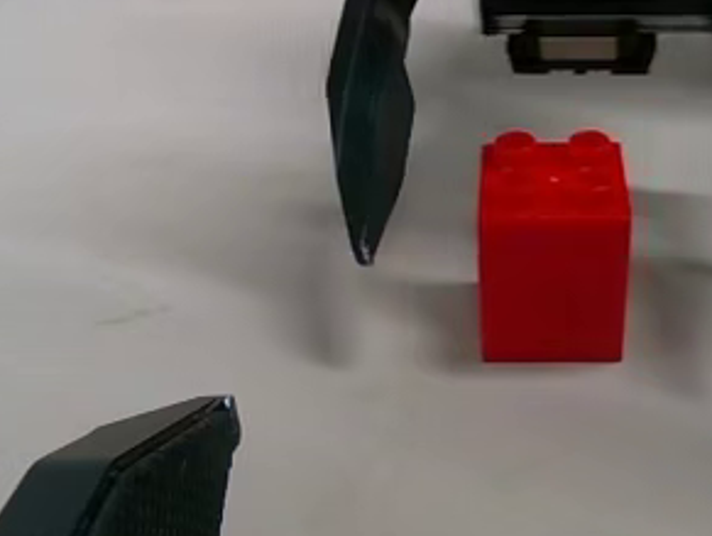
[INFO] the point at <634, 272> camera distance: 22.9 cm
[INFO] the red cube camera distance: 19.1 cm
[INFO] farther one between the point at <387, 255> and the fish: not in the image
